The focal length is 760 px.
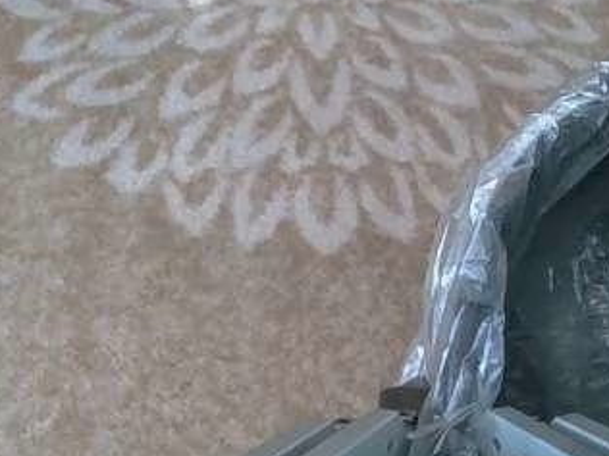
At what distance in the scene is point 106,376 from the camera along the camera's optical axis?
449mm

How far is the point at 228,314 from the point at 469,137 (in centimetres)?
20.2

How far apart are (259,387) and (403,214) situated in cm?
14.3

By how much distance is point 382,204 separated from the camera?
0.49m

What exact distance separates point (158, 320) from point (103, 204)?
89 millimetres

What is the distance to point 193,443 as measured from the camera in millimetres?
430

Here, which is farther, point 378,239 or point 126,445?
point 378,239

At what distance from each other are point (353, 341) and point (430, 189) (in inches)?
4.59

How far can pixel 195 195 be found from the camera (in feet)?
1.64

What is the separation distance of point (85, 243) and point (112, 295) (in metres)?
0.04

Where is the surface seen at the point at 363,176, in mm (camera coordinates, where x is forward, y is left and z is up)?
(503, -40, 34)

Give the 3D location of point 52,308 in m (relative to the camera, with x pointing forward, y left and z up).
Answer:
(0.468, 0.147, -0.048)

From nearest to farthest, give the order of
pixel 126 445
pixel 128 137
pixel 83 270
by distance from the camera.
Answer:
pixel 126 445 < pixel 83 270 < pixel 128 137

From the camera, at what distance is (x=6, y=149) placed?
1.706 feet

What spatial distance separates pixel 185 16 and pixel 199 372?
26.9cm

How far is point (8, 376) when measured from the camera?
451 mm

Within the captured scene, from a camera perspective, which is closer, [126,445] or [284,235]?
[126,445]

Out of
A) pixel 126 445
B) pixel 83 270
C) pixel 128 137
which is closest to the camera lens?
pixel 126 445

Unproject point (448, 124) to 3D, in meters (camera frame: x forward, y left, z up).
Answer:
(0.520, -0.100, 0.072)

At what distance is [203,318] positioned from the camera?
18.21 inches

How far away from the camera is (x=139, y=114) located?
53.0 centimetres

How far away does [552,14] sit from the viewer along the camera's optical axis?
56.3 centimetres
